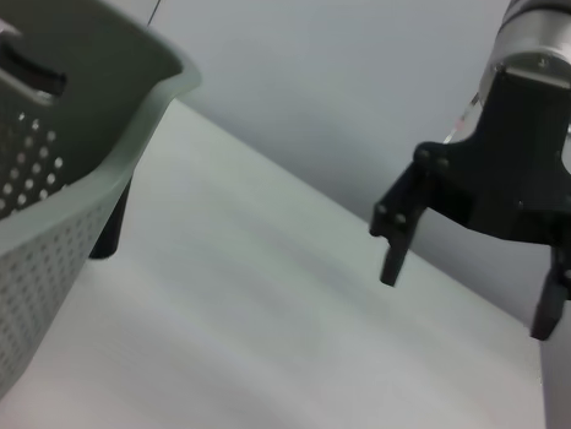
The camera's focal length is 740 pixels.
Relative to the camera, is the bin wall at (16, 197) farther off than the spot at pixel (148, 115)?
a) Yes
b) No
a
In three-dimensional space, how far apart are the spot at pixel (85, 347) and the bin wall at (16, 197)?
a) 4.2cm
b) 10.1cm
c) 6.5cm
b
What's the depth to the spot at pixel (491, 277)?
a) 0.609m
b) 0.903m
b
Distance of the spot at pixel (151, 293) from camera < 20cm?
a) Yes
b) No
b
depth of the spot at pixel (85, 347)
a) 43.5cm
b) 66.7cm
a
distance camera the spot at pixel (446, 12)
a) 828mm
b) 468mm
a
